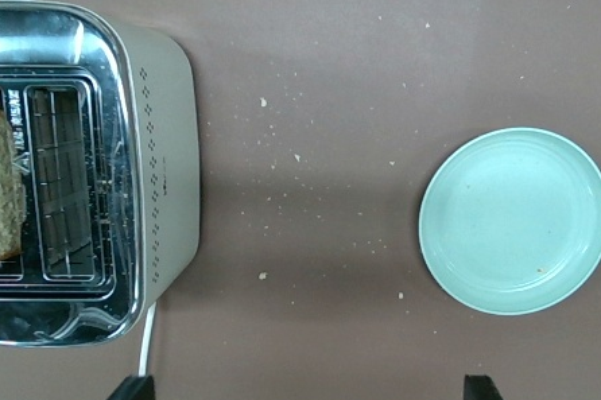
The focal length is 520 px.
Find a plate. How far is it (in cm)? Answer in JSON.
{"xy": [515, 226], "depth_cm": 55.0}
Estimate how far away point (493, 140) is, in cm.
53.0
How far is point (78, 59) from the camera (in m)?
0.345
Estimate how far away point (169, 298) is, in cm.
57.0
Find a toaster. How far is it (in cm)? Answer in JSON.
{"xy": [95, 94], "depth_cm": 35.1}
